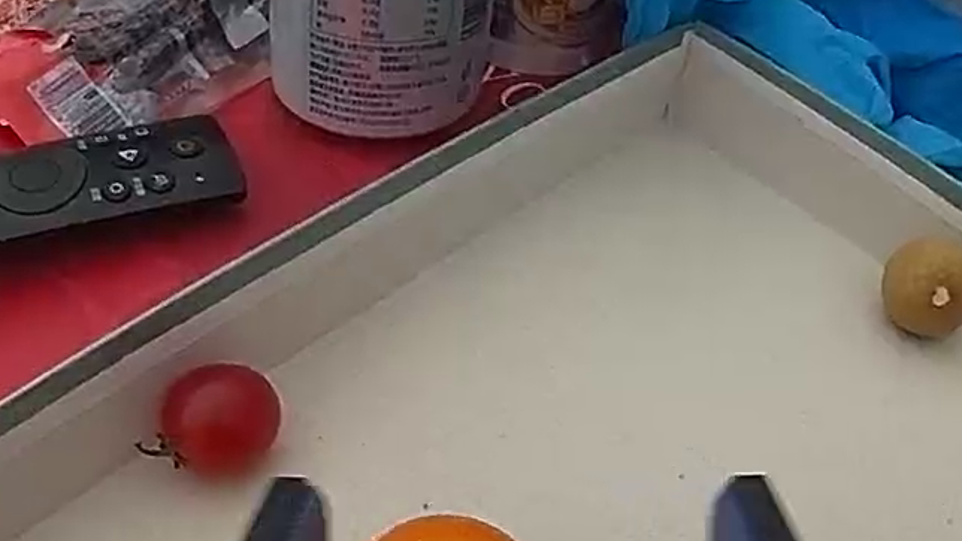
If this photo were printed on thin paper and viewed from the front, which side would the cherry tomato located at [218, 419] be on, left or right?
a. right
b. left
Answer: b. left
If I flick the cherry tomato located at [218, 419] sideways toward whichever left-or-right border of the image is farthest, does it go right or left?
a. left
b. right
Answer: b. right
